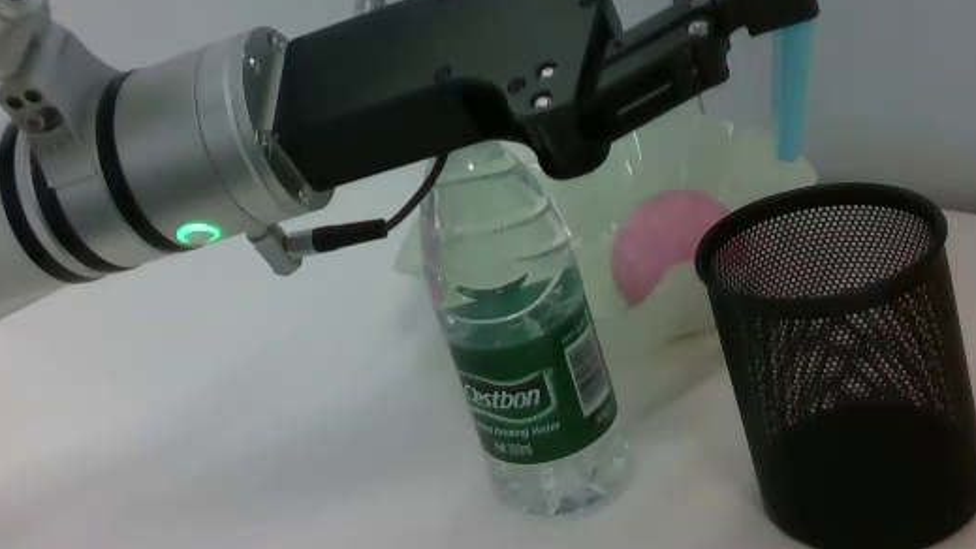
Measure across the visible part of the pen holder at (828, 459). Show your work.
Real span ≈ 7.5 cm
Edges: (734, 390), (964, 352)
Span in pixels = √((964 - 734)² + (390 - 352)²) = 233 px
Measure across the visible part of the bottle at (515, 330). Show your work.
Real span ≈ 5.6 cm
Edges: (451, 352), (587, 307)
Span in pixels = √((587 - 451)² + (352 - 307)²) = 143 px
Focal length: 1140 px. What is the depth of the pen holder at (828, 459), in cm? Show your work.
Distance from the camera = focal length · real span / span in pixels = 1140 · 7.5 / 233 = 36.7 cm
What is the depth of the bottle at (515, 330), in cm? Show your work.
Distance from the camera = focal length · real span / span in pixels = 1140 · 5.6 / 143 = 44.6 cm
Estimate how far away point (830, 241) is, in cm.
42.8
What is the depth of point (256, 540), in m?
0.505
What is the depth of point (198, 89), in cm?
34.6
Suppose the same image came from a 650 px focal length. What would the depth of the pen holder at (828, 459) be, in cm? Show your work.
Distance from the camera = focal length · real span / span in pixels = 650 · 7.5 / 233 = 20.9 cm
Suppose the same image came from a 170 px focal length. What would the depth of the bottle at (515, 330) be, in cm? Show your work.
Distance from the camera = focal length · real span / span in pixels = 170 · 5.6 / 143 = 6.7 cm
